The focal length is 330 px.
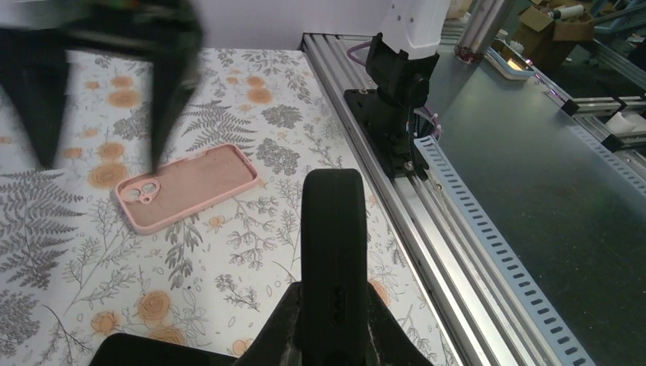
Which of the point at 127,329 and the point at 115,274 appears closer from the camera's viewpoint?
the point at 127,329

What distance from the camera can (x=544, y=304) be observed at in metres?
0.383

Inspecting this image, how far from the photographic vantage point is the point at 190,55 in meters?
0.175

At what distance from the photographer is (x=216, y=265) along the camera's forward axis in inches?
13.36

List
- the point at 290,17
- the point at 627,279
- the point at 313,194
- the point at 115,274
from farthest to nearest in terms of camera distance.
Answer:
the point at 290,17
the point at 627,279
the point at 115,274
the point at 313,194

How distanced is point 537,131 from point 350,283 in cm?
71.3

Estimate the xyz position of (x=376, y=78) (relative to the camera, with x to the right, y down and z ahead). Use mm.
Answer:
(71, -140, 449)

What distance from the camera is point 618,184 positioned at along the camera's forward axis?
1.875 feet

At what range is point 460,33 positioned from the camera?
2.771 feet

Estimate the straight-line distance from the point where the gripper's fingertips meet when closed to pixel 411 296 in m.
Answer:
0.297

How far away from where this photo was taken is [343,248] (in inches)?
2.49

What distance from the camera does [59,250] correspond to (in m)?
0.316

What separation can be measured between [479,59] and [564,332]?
623 millimetres

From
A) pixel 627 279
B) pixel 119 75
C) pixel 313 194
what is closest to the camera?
pixel 313 194

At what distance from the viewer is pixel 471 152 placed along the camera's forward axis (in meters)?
0.549

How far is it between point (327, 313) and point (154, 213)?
0.353 m

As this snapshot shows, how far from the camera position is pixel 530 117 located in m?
0.665

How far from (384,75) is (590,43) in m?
3.616

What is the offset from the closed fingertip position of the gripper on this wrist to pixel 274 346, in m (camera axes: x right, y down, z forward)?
(-0.011, -0.005, -0.036)

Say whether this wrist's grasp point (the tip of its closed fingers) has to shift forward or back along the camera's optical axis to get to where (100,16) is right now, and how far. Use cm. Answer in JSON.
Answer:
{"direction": "forward", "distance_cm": 6.6}

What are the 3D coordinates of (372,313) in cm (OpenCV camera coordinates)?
(1.0, 2.7, 6.8)

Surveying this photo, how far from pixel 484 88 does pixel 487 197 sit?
332mm

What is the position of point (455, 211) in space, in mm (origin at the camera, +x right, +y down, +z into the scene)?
(181, 41, 453)

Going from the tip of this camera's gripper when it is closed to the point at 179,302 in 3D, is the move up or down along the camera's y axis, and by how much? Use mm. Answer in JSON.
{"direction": "down", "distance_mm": 79}

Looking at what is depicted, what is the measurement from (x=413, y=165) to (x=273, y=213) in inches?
8.61

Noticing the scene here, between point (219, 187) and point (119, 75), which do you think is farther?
point (119, 75)

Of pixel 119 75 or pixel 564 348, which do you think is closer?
pixel 564 348
